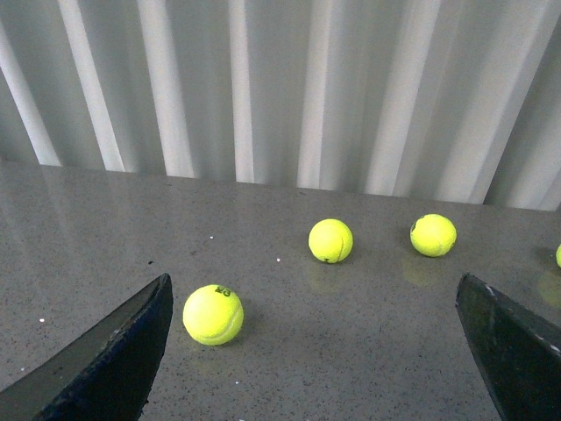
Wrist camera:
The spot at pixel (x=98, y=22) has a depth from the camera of 601 mm.
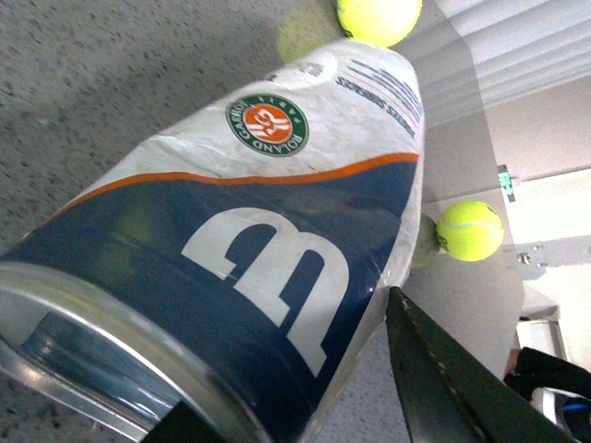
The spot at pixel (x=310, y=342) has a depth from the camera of 75 mm.
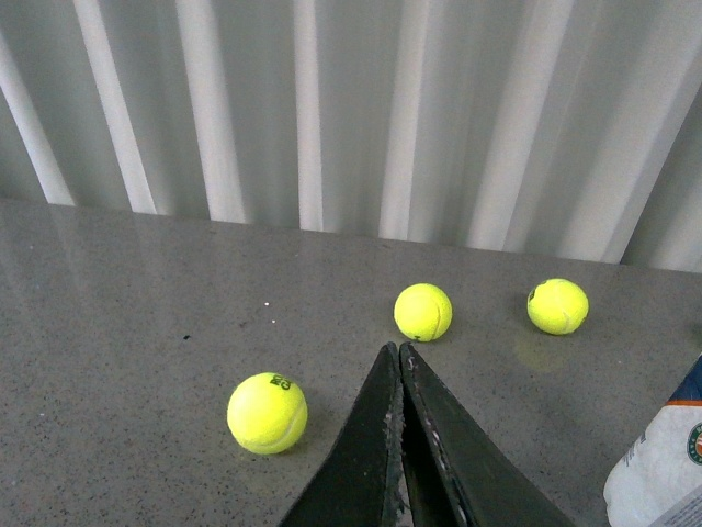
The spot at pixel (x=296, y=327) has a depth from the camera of 521 mm.
